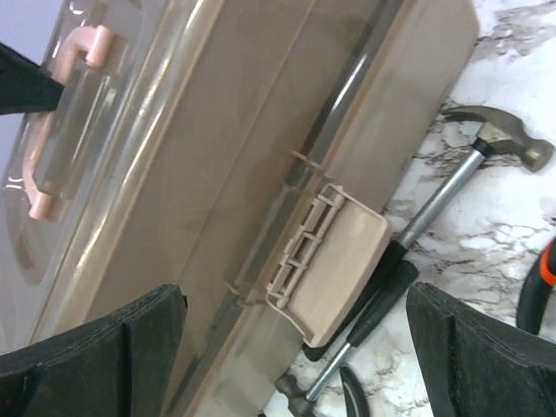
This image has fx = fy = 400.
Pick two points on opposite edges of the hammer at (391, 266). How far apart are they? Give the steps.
Physical size ≈ 28.4 cm
Endpoints: (288, 397), (512, 115)
Size in the image = √((512 - 288)² + (397 - 115)²) = 360 px
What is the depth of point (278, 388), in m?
0.36
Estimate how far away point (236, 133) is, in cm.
21.9
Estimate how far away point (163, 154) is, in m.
0.20
